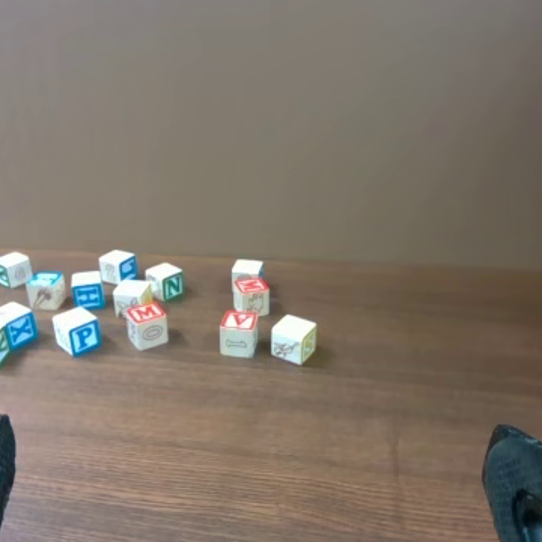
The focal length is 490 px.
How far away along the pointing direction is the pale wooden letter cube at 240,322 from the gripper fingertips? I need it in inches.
12.1 inches
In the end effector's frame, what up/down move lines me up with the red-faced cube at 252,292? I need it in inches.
down: 6.1 inches
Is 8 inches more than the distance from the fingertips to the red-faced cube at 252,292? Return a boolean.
false
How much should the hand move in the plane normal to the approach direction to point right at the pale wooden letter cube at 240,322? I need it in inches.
left: 0.4 inches, then down: 6.1 inches
